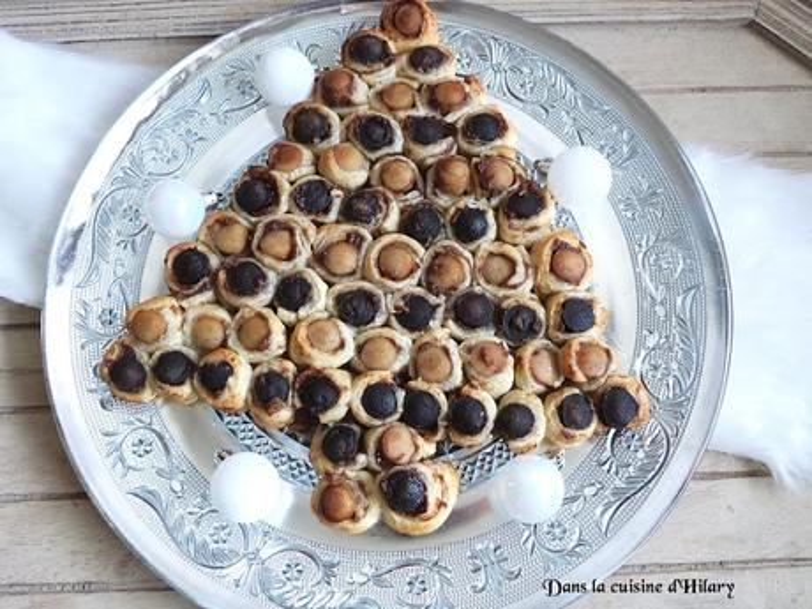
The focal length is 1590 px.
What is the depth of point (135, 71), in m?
0.808
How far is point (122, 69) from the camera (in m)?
0.808
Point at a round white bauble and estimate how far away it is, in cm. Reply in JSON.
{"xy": [244, 488], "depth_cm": 71.2}
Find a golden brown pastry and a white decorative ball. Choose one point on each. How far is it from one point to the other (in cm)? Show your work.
Golden brown pastry: at (419, 496), depth ≈ 70.4 cm
White decorative ball: at (528, 489), depth ≈ 71.4 cm
Difference in the image plane ≈ 4.9 cm
Depth difference = 71.4 - 70.4 = 1.0 cm
Straight-line distance = √(difference in the image plane² + depth difference²) = √(4.9² + 1.0²) = 5.0 cm
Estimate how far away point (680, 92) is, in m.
0.827
